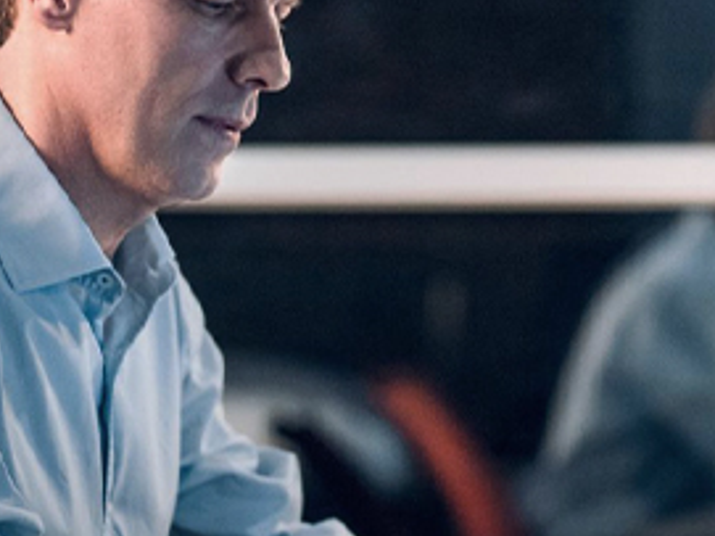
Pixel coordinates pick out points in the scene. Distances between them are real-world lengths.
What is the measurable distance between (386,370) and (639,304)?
1.32 ft

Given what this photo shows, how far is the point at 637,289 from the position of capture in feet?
10.7

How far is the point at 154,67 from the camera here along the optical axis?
6.62 feet

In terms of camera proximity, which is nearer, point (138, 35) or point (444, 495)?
point (138, 35)

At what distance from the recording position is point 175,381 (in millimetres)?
2292

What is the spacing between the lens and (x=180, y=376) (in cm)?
233

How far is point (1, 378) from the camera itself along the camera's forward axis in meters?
1.92

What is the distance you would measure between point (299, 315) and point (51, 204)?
142 cm

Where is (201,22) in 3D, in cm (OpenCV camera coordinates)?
(-14, -22, 203)

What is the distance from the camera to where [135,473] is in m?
2.17

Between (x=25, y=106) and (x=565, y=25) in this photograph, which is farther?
(x=565, y=25)

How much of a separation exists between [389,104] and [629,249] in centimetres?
42

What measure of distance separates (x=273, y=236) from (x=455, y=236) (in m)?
0.27

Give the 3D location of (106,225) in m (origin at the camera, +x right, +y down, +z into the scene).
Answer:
(-0.23, -0.04, 2.11)

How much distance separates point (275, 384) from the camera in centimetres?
344

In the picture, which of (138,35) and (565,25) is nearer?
(138,35)

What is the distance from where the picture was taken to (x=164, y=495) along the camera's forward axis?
2.23 m

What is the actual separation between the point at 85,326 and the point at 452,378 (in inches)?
53.4

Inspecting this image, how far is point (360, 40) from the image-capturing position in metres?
3.33

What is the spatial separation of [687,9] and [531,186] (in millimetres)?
364

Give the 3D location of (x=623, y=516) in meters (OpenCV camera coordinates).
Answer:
(0.39, 0.37, 3.31)
